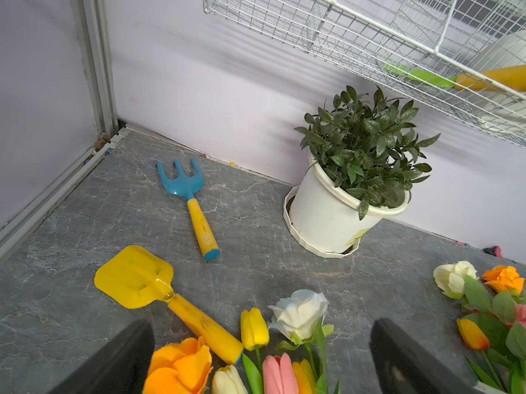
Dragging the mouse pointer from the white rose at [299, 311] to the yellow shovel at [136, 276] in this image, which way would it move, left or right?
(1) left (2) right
1
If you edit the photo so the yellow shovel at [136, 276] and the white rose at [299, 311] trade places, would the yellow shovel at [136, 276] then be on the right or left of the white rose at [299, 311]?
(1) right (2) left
1
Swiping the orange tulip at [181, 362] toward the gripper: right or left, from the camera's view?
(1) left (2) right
2
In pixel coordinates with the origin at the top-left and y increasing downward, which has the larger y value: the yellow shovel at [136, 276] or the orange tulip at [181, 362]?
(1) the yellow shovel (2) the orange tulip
2
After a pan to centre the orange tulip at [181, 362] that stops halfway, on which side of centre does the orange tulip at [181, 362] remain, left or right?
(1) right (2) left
2
